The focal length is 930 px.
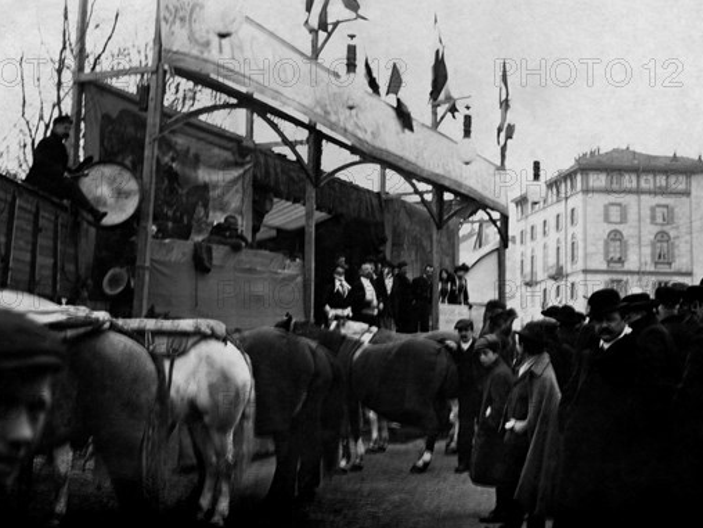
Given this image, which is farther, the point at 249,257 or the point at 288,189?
the point at 288,189

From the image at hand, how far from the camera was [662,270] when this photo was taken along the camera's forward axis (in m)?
79.0

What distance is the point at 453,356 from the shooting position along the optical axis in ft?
40.0

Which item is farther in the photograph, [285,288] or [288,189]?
[288,189]

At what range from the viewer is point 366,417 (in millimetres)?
14141

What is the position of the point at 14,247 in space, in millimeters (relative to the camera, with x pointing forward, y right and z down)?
(7698, -2776, -137)

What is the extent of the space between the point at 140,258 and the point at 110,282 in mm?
875

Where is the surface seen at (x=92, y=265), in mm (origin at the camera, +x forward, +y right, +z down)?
(10905, -3028, 16)

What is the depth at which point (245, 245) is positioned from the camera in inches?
526

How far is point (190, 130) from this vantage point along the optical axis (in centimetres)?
1482

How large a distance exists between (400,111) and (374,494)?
7.39m

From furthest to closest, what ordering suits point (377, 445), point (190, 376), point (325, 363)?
1. point (377, 445)
2. point (325, 363)
3. point (190, 376)

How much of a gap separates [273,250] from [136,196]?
942cm

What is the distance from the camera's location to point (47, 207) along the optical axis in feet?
27.8

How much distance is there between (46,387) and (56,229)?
6.92 m

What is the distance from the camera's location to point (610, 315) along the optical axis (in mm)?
6023

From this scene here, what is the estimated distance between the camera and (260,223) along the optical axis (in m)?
17.2

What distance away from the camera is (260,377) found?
26.5 ft

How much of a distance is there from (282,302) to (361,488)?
3.65 metres

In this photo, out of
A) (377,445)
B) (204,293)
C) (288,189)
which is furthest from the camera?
(288,189)

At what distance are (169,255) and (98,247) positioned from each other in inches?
70.5

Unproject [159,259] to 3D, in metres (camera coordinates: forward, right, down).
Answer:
(11.07, -2.27, -0.05)

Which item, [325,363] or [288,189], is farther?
[288,189]
